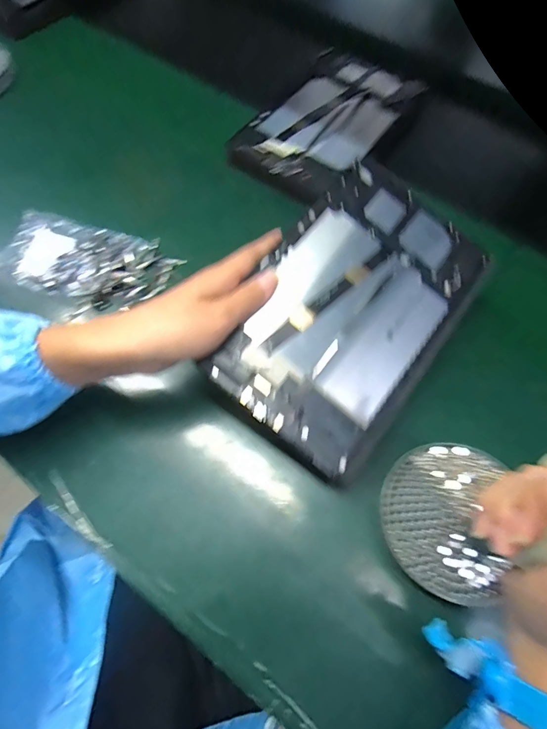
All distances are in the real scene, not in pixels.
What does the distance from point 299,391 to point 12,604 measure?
0.250 m

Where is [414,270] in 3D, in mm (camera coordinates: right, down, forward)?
(120, -79, 324)

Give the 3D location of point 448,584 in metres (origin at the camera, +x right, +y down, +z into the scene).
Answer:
(0.130, 0.163, 0.283)

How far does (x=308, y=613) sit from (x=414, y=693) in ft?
0.276

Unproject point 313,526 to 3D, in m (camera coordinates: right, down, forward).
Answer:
(0.032, 0.130, 0.305)

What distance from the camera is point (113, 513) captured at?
312 mm

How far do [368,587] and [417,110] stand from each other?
546 millimetres

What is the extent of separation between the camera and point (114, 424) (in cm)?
35.1

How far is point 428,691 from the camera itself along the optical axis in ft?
0.858

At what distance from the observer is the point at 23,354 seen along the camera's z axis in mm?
256

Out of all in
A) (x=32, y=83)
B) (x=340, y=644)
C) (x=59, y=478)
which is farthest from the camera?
(x=32, y=83)

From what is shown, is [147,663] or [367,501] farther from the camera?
[147,663]

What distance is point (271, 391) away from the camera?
0.933 feet

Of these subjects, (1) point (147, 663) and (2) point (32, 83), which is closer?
(1) point (147, 663)

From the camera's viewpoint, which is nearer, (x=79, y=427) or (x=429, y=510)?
(x=429, y=510)

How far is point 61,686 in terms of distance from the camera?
0.271 meters

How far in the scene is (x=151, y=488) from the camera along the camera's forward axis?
12.57 inches

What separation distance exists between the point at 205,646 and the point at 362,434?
19.1cm

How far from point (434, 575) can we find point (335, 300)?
22.2 centimetres

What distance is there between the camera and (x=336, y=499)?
310mm

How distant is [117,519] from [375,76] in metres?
0.607

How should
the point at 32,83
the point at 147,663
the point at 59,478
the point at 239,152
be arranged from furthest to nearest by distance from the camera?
the point at 32,83, the point at 239,152, the point at 147,663, the point at 59,478

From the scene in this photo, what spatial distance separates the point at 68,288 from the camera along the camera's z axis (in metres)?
0.376
